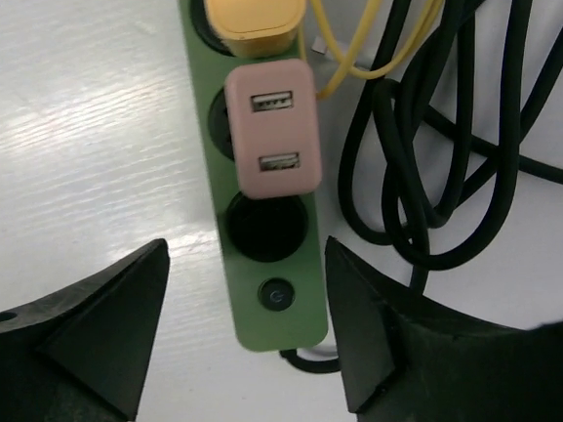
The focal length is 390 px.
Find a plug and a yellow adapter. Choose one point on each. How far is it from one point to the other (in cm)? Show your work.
Plug: pixel (271, 96), depth ≈ 11.0 cm
Yellow adapter: pixel (254, 6), depth ≈ 10.4 cm
Gap across the image ≈ 2.3 cm
Depth gap = 11.0 - 10.4 = 0.6 cm
Total distance = √(gap across the image² + depth gap²) = √(2.3² + 0.6²) = 2.4 cm
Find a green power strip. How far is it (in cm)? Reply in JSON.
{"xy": [295, 326], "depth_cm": 18.4}
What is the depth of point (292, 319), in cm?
18.3
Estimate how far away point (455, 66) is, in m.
0.178
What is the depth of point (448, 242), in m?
0.200
